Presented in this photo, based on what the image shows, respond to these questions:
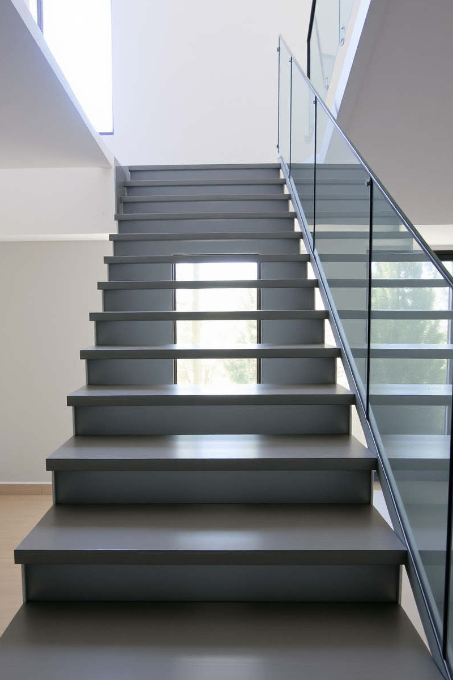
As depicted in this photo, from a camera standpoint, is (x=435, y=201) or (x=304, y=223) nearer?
(x=304, y=223)

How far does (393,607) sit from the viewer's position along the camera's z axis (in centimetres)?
184

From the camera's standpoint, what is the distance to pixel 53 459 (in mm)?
2114

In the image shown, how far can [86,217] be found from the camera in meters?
4.69

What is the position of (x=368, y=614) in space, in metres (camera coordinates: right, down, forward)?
(0.43, 0.83, 1.78)

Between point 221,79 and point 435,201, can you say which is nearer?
point 435,201

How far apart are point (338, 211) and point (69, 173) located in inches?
105

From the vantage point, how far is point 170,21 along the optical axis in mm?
6516

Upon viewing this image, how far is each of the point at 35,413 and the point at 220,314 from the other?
3.56 meters

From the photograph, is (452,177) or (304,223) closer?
(304,223)

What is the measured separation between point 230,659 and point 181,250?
8.50ft

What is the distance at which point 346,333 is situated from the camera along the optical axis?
2.70 metres

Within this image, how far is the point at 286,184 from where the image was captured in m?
4.43

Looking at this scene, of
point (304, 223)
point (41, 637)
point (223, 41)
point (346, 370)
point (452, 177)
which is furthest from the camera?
point (223, 41)

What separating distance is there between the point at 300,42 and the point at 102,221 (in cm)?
346

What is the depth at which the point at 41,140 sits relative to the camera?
4023mm

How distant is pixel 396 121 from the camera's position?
3755 millimetres

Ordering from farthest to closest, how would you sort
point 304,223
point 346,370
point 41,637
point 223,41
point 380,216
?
point 223,41
point 304,223
point 346,370
point 380,216
point 41,637

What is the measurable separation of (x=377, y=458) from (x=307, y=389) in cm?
54

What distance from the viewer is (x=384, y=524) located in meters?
1.99

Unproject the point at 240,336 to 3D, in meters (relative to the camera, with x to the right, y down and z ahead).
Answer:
(0.15, -0.04, 6.31)

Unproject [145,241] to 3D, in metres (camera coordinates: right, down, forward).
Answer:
(-0.52, -0.63, 3.81)

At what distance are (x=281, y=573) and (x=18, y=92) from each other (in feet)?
9.35
